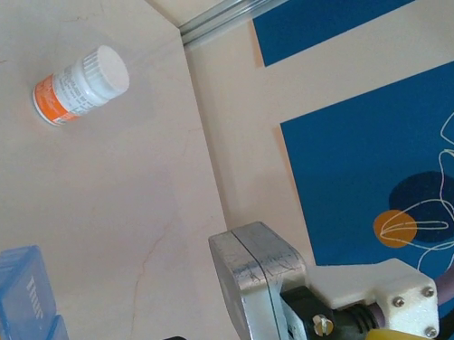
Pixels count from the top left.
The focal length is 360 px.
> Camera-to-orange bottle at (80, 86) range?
29.6 cm.
